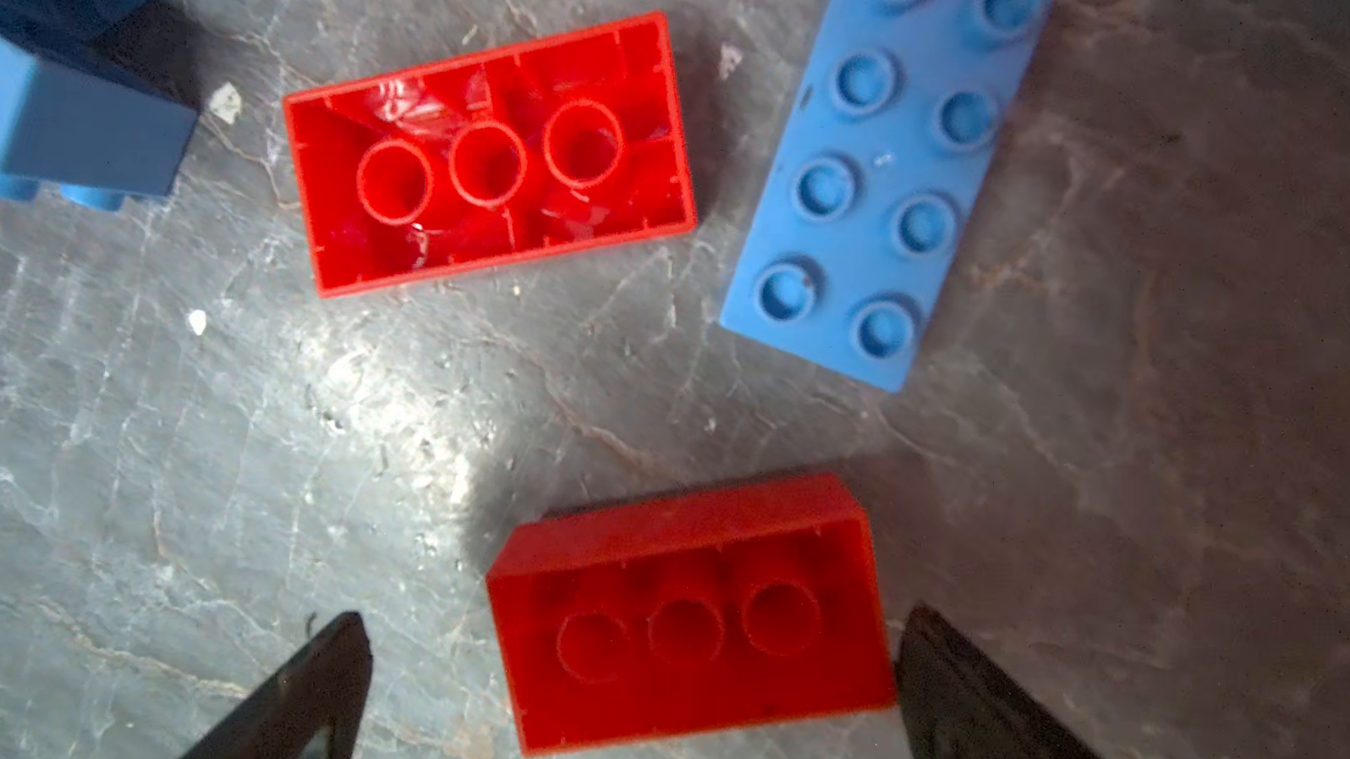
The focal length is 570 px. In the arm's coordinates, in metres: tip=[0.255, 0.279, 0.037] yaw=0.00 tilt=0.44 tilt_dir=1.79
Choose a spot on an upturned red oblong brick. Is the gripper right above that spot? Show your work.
Upturned red oblong brick: at (692, 614)
Where the gripper would land: (620, 633)
Error right in the image: about 0.013 m
Error up in the image: about 0.003 m
Image right, in the arm's axes = (cos(yaw), sin(yaw)) = (cos(0.00), sin(0.00)) = (1.000, 0.000)
Image up, in the arm's axes = (-sin(yaw), cos(yaw)) = (0.000, 1.000)
Move = error right * image right + error up * image up = 0.013 * (1.000, 0.000) + 0.003 * (0.000, 1.000) = (0.013, 0.003) m
New position = tip + move = (0.255, 0.279) + (0.013, 0.003) = (0.268, 0.282) m
Distance to move = sqrt(0.013^2 + 0.003^2) = 0.013 m
Lined up (within 0.02 m)? 0.013 < 0.02, so yes
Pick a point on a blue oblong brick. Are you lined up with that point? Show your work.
Blue oblong brick: at (886, 155)
Where the gripper would land: (620, 633)
Error right in the image: about 0.043 m
Error up in the image: about 0.076 m
Image right, in the arm's axes = (cos(yaw), sin(yaw)) = (cos(0.00), sin(0.00)) = (1.000, 0.000)
Image up, in the arm's axes = (-sin(yaw), cos(yaw)) = (0.000, 1.000)
Move = error right * image right + error up * image up = 0.043 * (1.000, 0.000) + 0.076 * (0.000, 1.000) = (0.043, 0.076) m
New position = tip + move = (0.255, 0.279) + (0.043, 0.076) = (0.298, 0.355) m
Distance to move = sqrt(0.043^2 + 0.076^2) = 0.087 m
Lined up (within 0.02 m)? 0.087 >= 0.02, so no
